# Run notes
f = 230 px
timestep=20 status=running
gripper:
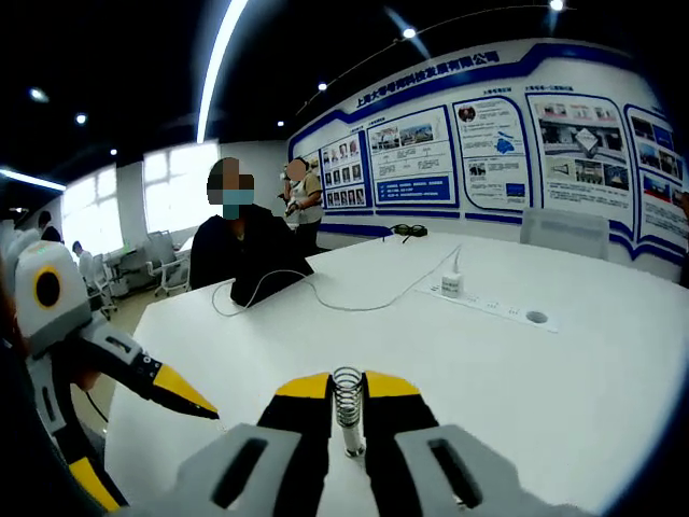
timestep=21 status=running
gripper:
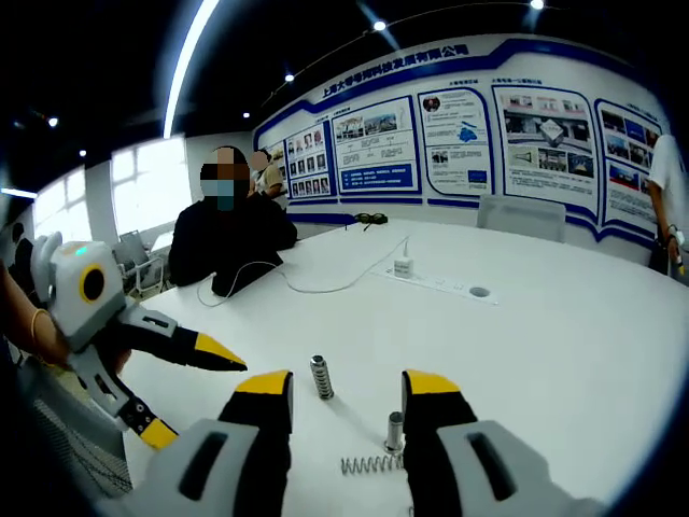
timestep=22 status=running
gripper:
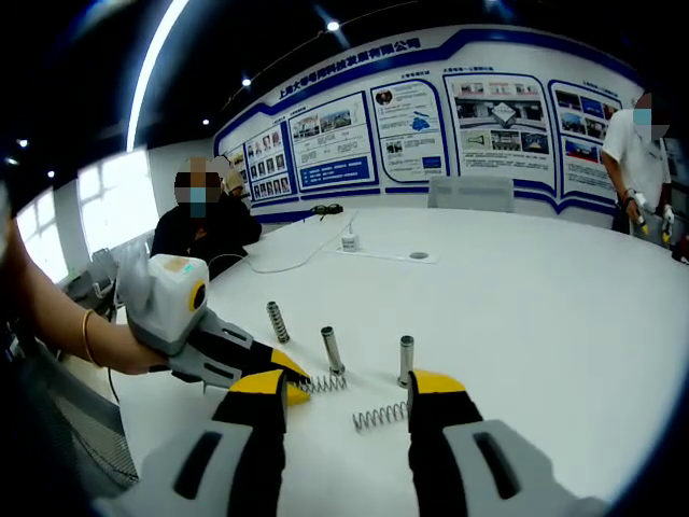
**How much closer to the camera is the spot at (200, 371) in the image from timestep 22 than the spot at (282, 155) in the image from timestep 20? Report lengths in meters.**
4.21 metres.

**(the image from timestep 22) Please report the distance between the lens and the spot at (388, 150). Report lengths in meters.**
2.04 metres.

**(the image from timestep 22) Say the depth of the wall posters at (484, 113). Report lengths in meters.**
1.36 metres.

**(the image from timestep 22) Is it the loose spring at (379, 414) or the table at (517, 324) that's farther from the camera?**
The table.

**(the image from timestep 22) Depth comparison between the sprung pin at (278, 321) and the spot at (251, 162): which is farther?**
The spot at (251, 162).

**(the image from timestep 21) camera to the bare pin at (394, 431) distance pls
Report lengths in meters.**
0.13 metres.

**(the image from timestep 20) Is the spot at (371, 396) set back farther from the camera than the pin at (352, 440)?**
No.

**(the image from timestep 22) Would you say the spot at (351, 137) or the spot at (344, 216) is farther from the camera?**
The spot at (351, 137).

